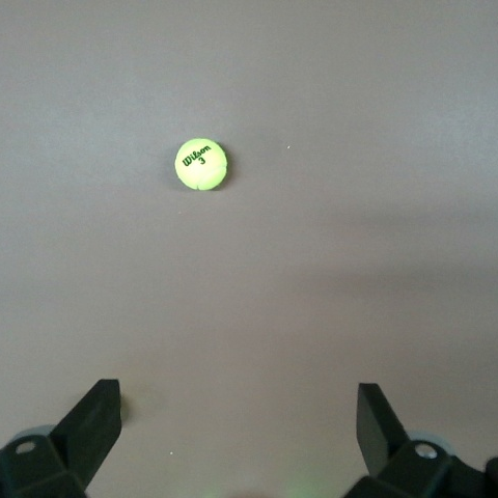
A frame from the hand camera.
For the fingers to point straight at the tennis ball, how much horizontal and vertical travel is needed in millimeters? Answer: left: 72 millimeters, up: 146 millimeters
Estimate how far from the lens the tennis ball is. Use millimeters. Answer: 515 millimeters
